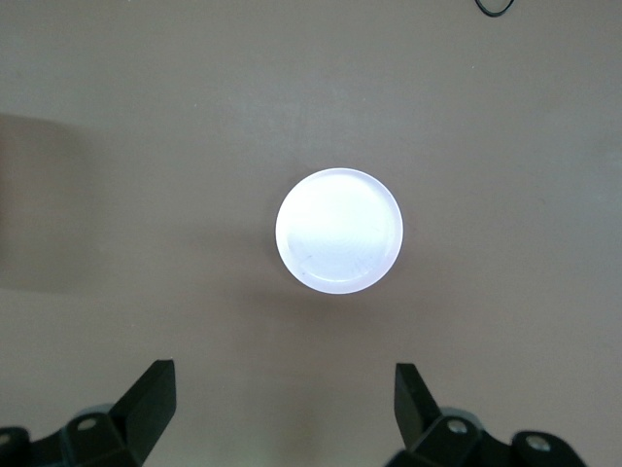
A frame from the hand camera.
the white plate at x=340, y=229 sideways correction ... 2 inches to the right
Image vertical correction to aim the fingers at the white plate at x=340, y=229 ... up
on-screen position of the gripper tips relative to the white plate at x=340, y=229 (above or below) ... below
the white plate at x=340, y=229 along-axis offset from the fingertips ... 16 inches
